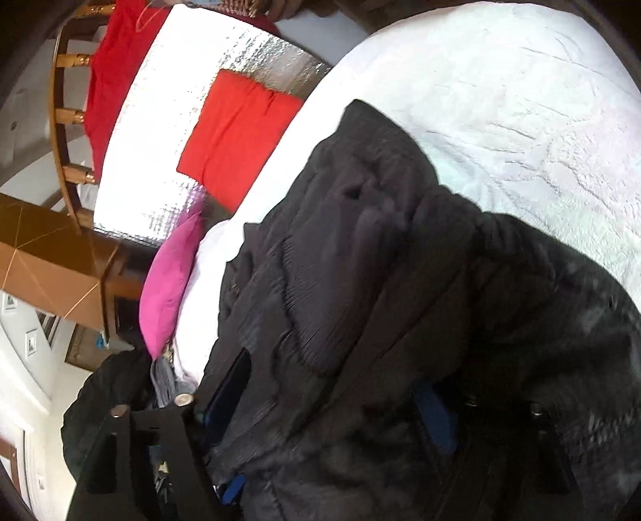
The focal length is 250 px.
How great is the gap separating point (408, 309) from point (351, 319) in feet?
0.093

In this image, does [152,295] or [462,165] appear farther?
[152,295]

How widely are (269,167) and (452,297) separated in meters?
0.503

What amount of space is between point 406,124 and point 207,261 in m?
0.497

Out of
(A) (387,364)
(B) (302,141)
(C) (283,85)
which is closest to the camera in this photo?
(A) (387,364)

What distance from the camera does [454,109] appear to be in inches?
5.19

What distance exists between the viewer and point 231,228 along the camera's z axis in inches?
21.47

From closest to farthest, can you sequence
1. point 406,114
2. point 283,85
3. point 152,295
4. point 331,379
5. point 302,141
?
1. point 331,379
2. point 406,114
3. point 302,141
4. point 152,295
5. point 283,85

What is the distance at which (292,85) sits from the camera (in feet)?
2.089

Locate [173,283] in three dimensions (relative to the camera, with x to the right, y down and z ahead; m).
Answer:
(-0.352, 0.003, 0.500)

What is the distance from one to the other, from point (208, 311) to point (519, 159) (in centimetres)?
55.5

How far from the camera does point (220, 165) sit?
2.038ft

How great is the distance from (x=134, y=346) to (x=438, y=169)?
106.0 centimetres

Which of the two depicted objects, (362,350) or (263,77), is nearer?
(362,350)

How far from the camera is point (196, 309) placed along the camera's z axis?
511 millimetres

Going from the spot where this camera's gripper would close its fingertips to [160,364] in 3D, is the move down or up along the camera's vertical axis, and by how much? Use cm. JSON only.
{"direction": "down", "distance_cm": 22.6}

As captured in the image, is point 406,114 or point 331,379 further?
point 406,114

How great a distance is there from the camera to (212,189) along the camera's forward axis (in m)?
0.666

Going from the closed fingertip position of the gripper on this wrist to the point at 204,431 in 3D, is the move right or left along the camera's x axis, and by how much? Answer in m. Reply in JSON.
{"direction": "left", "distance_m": 0.040}

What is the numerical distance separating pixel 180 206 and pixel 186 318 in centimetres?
50.6

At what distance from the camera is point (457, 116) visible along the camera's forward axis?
12.9 centimetres

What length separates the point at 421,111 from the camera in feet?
0.522

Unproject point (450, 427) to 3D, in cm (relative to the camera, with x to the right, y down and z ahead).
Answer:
(4.2, 4.8, 6.4)

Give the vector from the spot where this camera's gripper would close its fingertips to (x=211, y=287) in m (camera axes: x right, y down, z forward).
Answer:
(-0.248, -0.026, 0.369)

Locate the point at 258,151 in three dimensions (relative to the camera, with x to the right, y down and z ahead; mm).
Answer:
(-174, -342, 565)

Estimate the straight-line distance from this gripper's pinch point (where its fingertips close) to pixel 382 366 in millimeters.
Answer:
38

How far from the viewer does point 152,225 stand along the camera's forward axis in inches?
31.70
